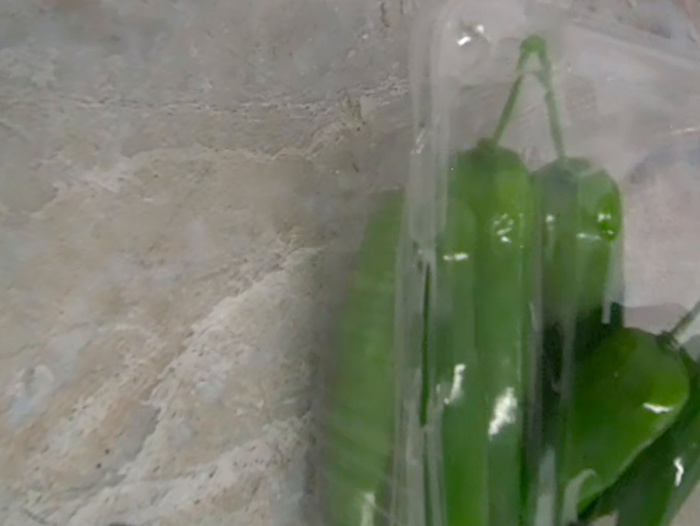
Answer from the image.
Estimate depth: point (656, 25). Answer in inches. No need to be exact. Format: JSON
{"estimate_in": 10}
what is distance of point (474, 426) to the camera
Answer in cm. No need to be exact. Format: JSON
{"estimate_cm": 15}
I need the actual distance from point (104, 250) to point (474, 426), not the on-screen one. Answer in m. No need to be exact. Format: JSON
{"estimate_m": 0.08}
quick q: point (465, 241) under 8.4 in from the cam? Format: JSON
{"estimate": true}
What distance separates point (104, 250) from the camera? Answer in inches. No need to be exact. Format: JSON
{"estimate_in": 6}
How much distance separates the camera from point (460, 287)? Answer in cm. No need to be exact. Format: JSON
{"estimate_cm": 14}
